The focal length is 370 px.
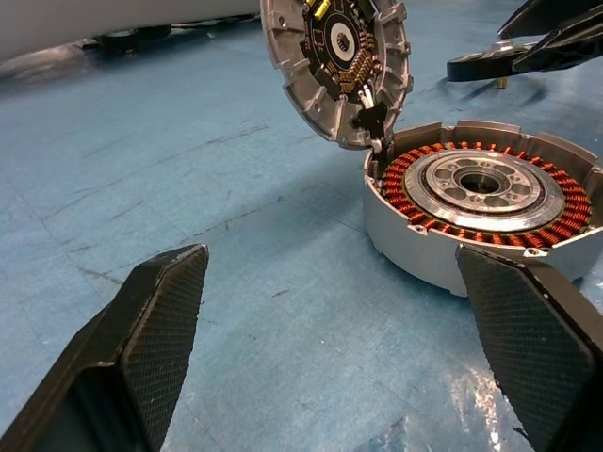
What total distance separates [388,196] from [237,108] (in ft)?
0.65

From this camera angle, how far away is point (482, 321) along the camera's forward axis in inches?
3.61

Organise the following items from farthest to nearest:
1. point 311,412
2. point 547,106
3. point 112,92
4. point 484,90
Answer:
point 112,92
point 484,90
point 547,106
point 311,412

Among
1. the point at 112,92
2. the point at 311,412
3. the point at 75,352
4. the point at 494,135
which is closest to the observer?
the point at 75,352

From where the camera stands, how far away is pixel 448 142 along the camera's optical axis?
0.593ft

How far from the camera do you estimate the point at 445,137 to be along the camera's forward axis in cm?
18.4

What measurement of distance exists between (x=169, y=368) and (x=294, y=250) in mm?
95

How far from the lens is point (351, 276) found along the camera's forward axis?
0.502 ft

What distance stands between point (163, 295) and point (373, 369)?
3.00 inches

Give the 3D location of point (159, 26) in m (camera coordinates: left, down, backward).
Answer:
(0.200, -0.287, -0.518)

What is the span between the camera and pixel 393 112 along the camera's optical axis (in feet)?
0.58

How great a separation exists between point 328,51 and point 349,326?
0.365 ft

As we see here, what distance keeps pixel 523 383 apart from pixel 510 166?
0.11 metres

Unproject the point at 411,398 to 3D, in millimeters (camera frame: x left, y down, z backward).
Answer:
(-33, 52, -112)

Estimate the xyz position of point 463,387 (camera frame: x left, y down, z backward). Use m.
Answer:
(-0.050, 0.049, -0.114)

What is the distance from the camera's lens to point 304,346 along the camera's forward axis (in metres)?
0.13

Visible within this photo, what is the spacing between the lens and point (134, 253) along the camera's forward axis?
17.3 cm

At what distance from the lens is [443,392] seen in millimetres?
113

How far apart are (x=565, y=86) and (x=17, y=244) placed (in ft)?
1.29

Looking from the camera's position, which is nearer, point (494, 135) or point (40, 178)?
point (494, 135)

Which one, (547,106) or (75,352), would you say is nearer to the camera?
(75,352)

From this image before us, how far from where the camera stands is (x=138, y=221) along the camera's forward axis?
0.631 ft

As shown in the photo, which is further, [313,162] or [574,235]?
[313,162]
